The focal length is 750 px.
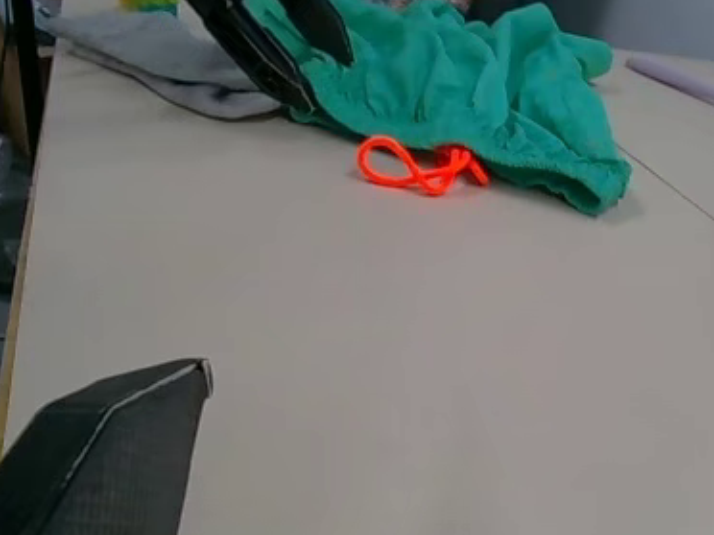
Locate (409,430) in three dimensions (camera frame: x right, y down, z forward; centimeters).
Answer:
(1.8, 5.5, 25.4)

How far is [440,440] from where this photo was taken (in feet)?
0.825

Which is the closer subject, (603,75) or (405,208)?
(405,208)

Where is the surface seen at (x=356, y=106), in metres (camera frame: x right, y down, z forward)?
(0.001, -0.101, 0.491)

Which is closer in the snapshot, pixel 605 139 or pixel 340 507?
pixel 340 507

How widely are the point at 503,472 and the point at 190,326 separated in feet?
0.429

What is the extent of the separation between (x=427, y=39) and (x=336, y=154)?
0.433 ft

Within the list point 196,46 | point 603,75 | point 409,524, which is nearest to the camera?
point 409,524

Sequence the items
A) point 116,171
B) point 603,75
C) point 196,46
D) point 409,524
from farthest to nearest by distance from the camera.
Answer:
point 603,75
point 196,46
point 116,171
point 409,524

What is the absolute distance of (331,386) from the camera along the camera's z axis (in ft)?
0.889

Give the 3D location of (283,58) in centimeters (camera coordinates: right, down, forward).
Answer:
(-4.2, -12.1, 45.9)

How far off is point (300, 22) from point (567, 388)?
319mm

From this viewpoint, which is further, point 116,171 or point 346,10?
point 346,10

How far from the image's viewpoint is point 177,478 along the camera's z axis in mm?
91

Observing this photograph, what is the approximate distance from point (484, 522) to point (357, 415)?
5.9 cm

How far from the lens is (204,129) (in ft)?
1.539

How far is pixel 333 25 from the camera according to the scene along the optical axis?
505 mm

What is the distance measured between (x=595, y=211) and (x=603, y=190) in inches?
0.55

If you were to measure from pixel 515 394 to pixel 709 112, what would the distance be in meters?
0.548

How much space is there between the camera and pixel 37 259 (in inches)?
12.75

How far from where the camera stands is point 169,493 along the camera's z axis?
3.48 inches

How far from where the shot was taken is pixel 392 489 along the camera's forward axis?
0.230m

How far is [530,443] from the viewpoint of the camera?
25.4 centimetres
